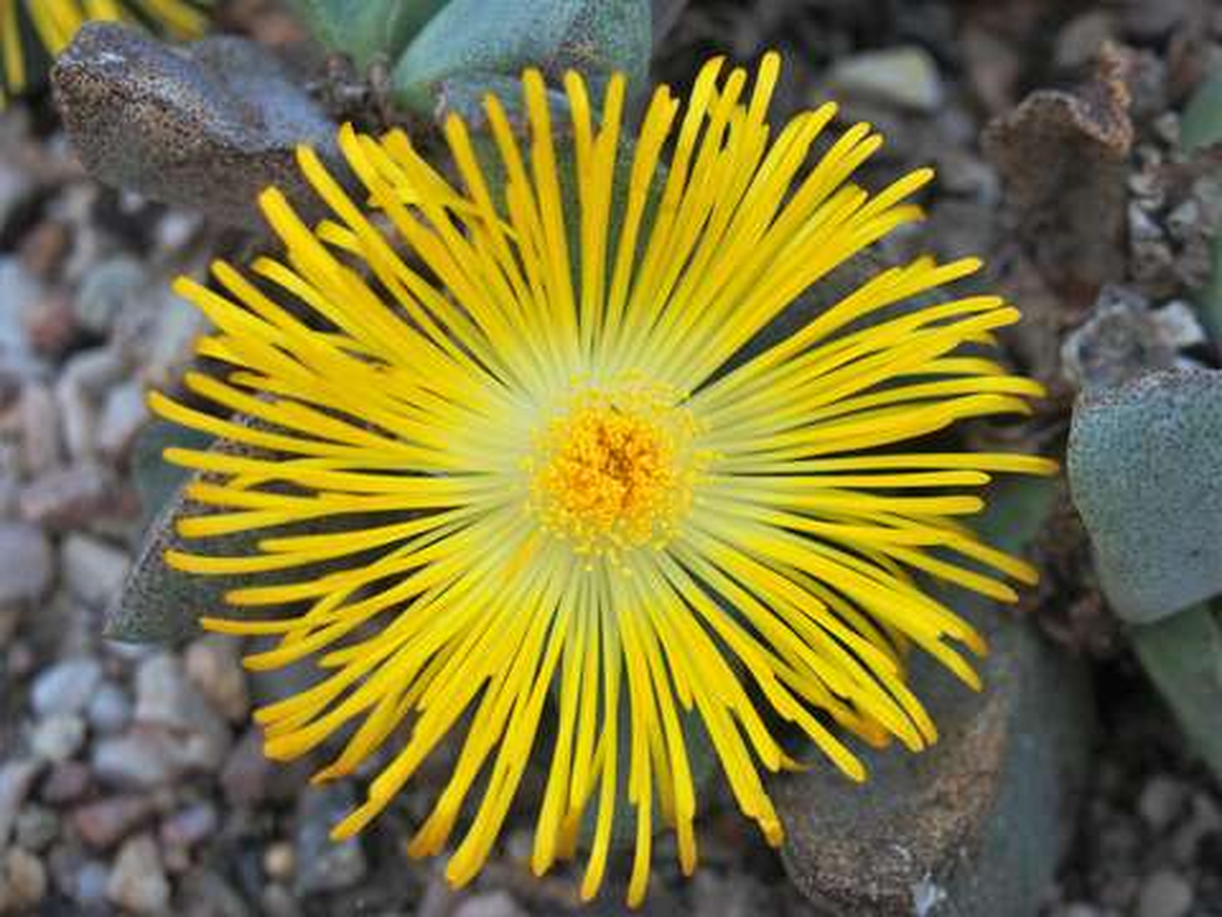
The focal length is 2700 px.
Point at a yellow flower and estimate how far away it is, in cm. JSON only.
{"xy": [596, 462], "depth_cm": 13.6}
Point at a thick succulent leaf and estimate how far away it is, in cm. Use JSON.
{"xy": [187, 592], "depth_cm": 13.2}
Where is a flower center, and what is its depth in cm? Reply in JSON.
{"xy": [614, 469], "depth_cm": 13.6}
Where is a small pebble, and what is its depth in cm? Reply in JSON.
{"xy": [67, 495], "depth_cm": 15.8}
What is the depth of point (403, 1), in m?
0.139
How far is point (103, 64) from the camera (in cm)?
13.0
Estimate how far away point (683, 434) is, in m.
0.138
